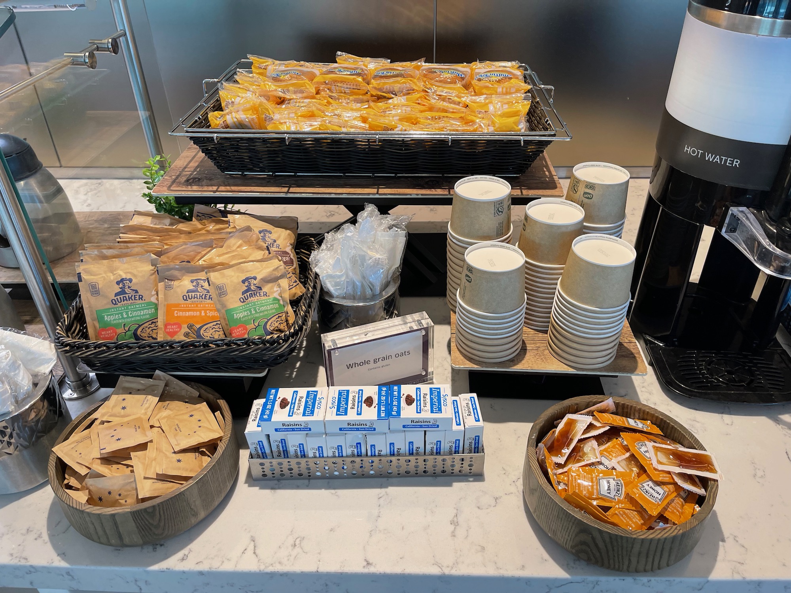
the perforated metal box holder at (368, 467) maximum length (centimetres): 27
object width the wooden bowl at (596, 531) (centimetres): 20
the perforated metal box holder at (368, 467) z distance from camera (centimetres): 95
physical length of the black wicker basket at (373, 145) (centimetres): 54
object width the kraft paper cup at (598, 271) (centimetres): 9
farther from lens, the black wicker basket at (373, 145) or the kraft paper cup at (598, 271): black wicker basket
